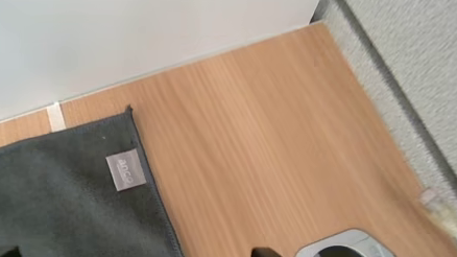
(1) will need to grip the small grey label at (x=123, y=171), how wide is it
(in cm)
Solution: Just about 2.4 cm.
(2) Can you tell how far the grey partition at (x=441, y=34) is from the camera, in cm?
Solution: It's about 27.9 cm away.
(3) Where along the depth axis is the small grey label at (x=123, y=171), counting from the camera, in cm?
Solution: I'd estimate 33.2 cm.
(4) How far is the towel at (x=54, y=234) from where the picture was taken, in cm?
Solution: 31.5 cm or so.
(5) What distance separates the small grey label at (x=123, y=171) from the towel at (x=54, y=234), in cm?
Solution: That's roughly 7.3 cm.
